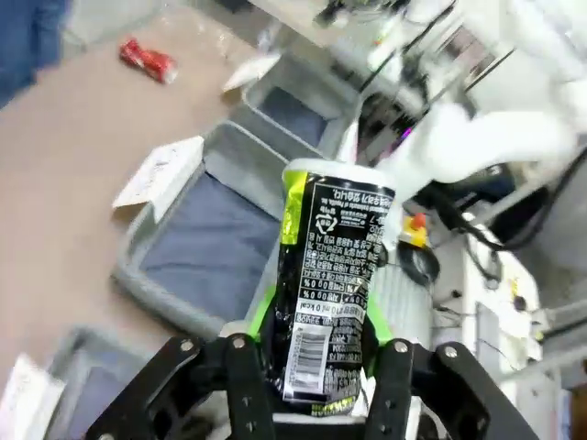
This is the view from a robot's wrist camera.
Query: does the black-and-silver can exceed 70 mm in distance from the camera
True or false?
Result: True
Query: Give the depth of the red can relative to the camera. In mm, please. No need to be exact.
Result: 631
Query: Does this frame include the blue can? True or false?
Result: False
